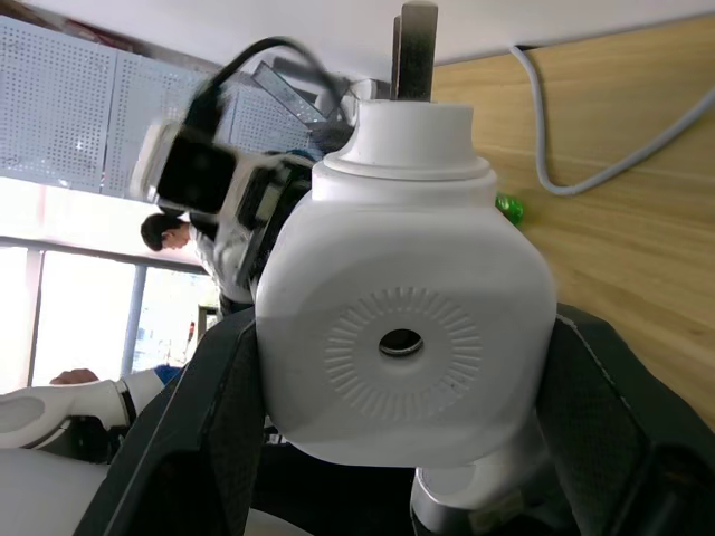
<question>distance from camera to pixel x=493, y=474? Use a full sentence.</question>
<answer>The camera is separated from pixel x=493, y=474 by 404 mm.</answer>
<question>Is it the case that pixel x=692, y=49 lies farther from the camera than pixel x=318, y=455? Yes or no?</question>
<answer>yes</answer>
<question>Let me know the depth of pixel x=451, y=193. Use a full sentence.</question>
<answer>The camera sees pixel x=451, y=193 at a depth of 77 mm.</answer>
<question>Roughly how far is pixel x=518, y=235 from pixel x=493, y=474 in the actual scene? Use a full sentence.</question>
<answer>The distance of pixel x=518, y=235 from pixel x=493, y=474 is about 392 mm.</answer>
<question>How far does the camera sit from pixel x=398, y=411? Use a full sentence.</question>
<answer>Seen from the camera, pixel x=398, y=411 lies at a depth of 89 mm.</answer>
